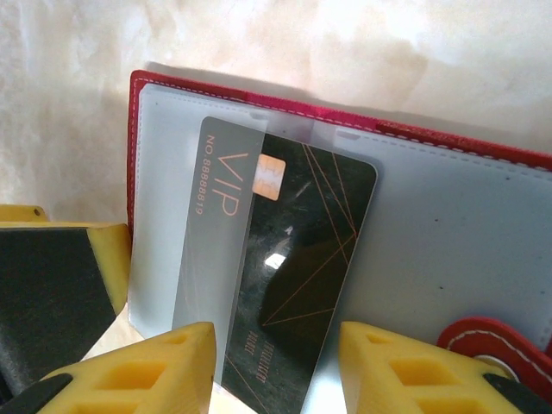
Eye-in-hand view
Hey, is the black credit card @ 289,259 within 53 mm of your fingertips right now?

Yep.

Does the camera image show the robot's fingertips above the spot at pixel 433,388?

Yep.

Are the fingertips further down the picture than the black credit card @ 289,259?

Yep.

